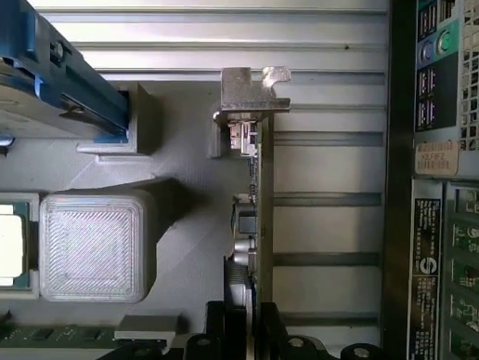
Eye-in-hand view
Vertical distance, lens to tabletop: 23 cm.
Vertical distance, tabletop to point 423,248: 2 cm.
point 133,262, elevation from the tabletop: 14 cm.
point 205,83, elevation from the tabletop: 0 cm.
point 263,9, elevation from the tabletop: 0 cm.
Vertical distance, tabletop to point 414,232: 2 cm.
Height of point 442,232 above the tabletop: 2 cm.
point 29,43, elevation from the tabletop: 14 cm.
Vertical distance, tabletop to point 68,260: 14 cm.
